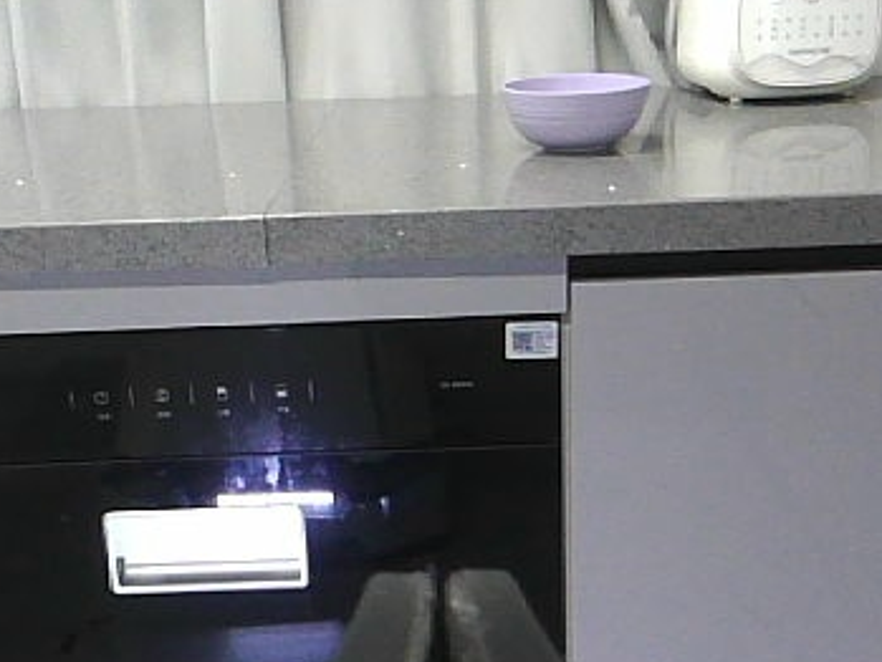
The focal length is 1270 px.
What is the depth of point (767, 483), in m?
1.028
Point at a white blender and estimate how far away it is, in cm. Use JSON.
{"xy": [779, 6], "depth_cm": 130.7}
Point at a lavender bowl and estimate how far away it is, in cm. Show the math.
Location: (577, 112)
Opposite edges: (509, 112), (640, 112)
Size in the image = 640 - 509 = 131 px
True size ≈ 11.5 cm
Distance from the camera = focal length × true size / size in the image = 1270 × 11.5 / 131 = 111.5 cm
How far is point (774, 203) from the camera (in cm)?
93.7
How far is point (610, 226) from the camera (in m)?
0.942
